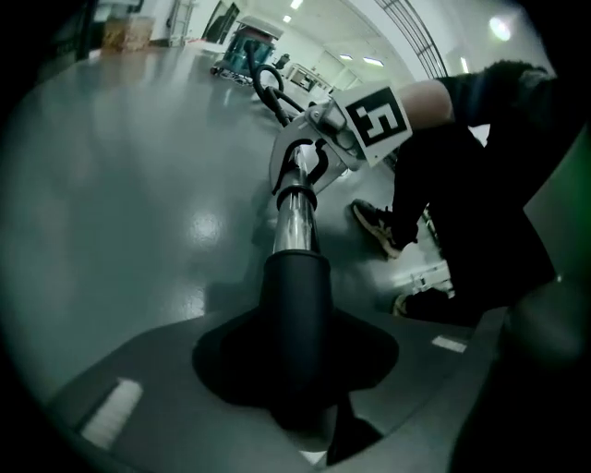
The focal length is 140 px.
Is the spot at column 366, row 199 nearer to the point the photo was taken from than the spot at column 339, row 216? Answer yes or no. No
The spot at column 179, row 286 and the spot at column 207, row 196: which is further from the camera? The more distant is the spot at column 207, row 196.
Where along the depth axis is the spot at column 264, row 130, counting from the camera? About 18.9 inches.
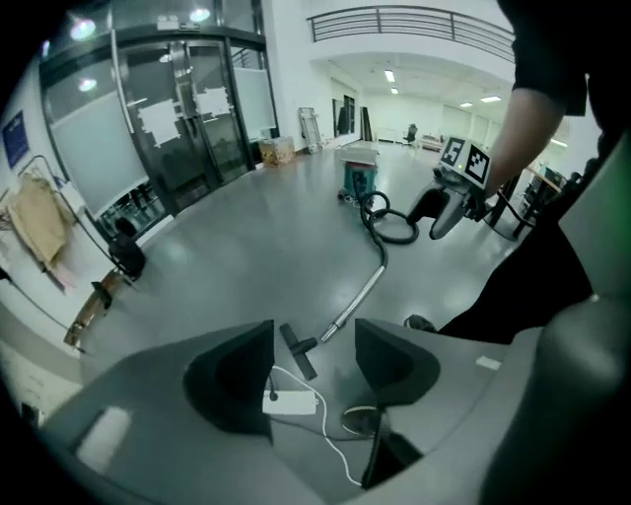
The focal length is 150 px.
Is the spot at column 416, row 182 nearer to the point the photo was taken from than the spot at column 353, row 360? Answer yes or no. No
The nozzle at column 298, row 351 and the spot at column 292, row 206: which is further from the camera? The more distant is the spot at column 292, row 206.
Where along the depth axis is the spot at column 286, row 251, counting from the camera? About 40.0 inches.
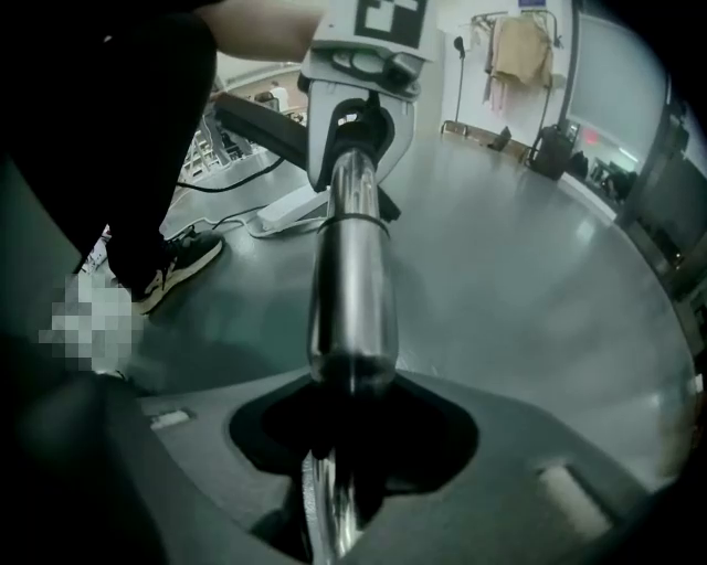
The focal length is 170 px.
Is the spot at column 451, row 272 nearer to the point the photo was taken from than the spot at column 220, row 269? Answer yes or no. Yes
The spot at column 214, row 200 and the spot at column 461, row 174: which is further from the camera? The more distant is the spot at column 214, row 200.
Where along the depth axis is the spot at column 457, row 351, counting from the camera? About 7.5 inches.
